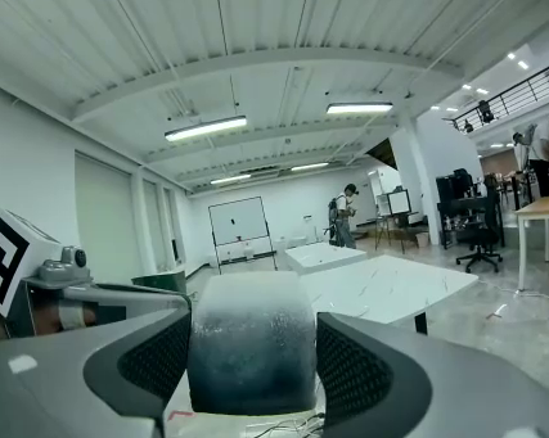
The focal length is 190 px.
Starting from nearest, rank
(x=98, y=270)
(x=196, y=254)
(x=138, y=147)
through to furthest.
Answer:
(x=98, y=270) → (x=138, y=147) → (x=196, y=254)

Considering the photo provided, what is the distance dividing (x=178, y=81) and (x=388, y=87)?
3245 millimetres

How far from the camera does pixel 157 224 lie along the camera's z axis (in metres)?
4.239

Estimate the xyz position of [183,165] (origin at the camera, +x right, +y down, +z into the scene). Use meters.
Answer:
(-2.209, -1.328, 4.326)

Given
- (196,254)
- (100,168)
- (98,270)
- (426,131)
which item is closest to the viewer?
(98,270)

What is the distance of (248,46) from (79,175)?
2.926 meters

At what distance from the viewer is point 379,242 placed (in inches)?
192.88

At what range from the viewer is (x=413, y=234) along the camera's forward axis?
13.116 feet

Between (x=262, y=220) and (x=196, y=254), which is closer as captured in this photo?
(x=262, y=220)

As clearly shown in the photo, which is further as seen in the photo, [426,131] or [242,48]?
[426,131]

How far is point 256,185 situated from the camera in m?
5.259

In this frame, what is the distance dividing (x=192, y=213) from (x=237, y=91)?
367.0 centimetres

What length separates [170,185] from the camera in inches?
187.67

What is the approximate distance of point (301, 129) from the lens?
12.294 ft

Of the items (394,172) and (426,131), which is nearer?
(426,131)

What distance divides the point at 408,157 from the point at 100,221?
659.9cm

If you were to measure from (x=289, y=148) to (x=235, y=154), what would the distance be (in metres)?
1.376

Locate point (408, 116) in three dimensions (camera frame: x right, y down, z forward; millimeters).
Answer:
(2909, -2194, 3495)

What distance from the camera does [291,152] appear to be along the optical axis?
16.431ft

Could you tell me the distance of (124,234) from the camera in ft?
9.660

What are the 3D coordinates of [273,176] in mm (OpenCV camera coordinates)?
(-29, -1167, 5253)

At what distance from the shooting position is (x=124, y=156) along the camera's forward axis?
2996 millimetres

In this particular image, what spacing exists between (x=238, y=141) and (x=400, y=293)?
11.970ft
